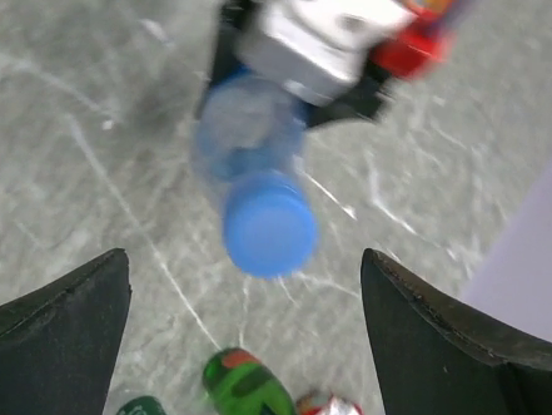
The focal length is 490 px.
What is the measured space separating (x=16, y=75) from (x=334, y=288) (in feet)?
1.347

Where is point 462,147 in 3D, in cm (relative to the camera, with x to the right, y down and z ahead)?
(24.5, -7.9, 65.4)

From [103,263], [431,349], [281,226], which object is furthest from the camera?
[281,226]

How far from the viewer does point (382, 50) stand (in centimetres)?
17.7

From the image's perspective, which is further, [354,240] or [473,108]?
[473,108]

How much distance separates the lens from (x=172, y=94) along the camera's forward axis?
42.4 cm

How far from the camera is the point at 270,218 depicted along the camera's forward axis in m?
0.165

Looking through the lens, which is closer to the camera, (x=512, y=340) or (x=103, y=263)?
(x=512, y=340)

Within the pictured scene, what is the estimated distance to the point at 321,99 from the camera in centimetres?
19.2

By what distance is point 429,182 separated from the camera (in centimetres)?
63.8

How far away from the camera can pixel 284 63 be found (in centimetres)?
17.9

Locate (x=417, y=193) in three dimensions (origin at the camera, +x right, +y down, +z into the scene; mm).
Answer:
(180, -18, 633)

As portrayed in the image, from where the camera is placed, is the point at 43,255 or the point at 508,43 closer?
the point at 43,255

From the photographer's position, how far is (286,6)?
171 millimetres

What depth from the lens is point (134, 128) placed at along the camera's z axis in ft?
1.361

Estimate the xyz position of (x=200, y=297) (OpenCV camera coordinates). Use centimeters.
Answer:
(-7.7, 9.2, 50.2)

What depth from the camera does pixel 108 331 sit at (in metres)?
0.127

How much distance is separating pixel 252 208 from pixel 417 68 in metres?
0.077

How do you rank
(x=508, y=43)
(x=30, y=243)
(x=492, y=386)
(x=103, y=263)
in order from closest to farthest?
1. (x=492, y=386)
2. (x=103, y=263)
3. (x=30, y=243)
4. (x=508, y=43)

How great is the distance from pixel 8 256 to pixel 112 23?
0.670ft

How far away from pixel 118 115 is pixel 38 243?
0.125 meters

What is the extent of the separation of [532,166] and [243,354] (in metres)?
0.528

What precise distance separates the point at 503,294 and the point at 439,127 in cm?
28.1
